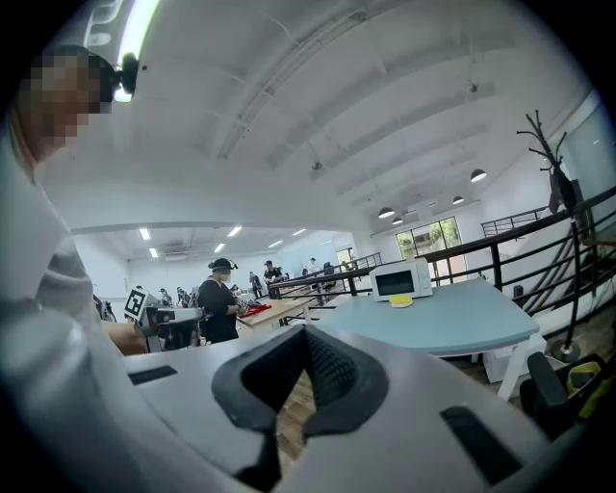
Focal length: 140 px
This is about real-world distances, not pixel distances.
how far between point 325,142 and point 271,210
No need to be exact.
Somewhere around 2.0 metres.
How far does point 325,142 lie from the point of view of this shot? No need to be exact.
2.9 metres, roughly.
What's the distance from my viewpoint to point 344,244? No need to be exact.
5.6 metres from the camera.
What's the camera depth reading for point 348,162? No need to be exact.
Somewhere near 3.6 metres.
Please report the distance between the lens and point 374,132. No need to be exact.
Close to 2.7 metres.
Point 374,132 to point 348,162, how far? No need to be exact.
Best guess: 1.1 metres.
